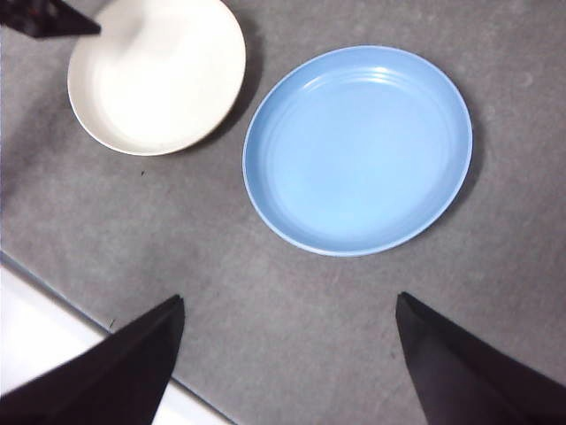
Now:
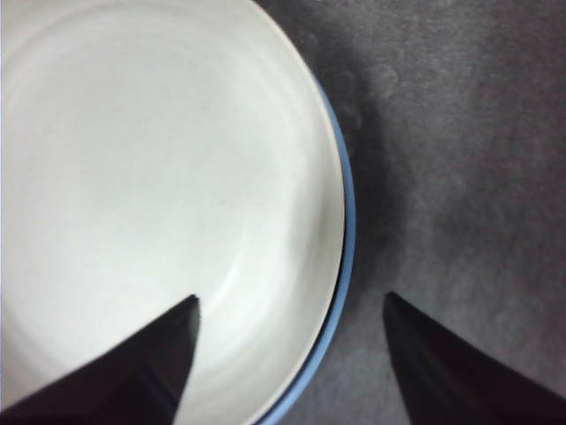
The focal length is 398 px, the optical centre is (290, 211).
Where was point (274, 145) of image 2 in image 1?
[426, 130]
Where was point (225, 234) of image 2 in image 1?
[390, 166]
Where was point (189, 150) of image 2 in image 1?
[379, 125]
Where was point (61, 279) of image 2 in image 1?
[294, 172]
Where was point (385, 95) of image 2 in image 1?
[487, 119]
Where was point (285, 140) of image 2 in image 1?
[433, 128]
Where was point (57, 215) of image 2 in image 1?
[301, 141]
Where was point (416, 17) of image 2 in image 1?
[509, 89]
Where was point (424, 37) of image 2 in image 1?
[512, 98]
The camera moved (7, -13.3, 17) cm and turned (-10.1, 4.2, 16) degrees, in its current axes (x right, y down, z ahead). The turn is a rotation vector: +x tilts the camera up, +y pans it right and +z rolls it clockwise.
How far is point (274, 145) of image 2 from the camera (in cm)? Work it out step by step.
In image 1: (426, 130)
Lens distortion: small
Corrected for the turn = (426, 130) rotated by (10.1, -4.2, -16) degrees = (363, 24)
Disparity in y = 24 - 145 = -121 px
Pixels from centre = 24 - 211 = -187 px
Depth = (focal length * move down - pixels from centre * move ahead) / disparity = (398 * (-13.3) - (-187) * 17) / (-121) = (-5293.4 - (-3179)) / (-121) = -2114.4 / (-121) = 17.5 cm
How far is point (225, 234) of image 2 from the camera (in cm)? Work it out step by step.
In image 1: (390, 166)
Lens distortion: small
Corrected for the turn = (390, 166) rotated by (10.1, -4.2, -16) degrees = (337, 72)
Disparity in y = 72 - 234 = -162 px
Pixels from centre = 72 - 211 = -139 px
Depth = (focal length * move down - pixels from centre * move ahead) / disparity = (398 * (-13.3) - (-139) * 17) / (-162) = (-5293.4 - (-2363)) / (-162) = -2930.4 / (-162) = 18.1 cm
